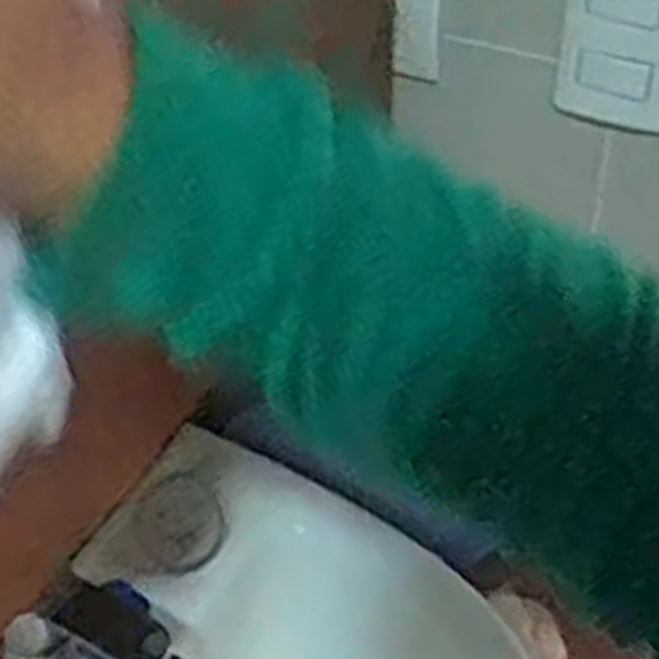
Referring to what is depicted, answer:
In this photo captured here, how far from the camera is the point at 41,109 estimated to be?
23.0 cm

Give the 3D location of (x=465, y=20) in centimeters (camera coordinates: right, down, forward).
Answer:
(8.5, -19.2, 72.7)

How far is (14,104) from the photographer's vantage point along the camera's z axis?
227 mm

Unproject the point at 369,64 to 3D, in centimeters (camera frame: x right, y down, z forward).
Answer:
(2.6, -17.3, 76.5)

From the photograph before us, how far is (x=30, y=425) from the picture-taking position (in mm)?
288

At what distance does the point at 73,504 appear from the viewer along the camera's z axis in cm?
88.4

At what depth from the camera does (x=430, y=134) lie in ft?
2.577

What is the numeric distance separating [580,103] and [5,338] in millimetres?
512

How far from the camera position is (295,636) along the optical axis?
90.1 centimetres

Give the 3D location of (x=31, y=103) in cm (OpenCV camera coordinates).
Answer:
(-5.8, -4.4, 22.9)

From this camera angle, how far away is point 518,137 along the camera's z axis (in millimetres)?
760

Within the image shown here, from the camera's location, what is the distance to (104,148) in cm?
24.1

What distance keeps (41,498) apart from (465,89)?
420mm

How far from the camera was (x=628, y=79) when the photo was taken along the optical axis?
27.13 inches
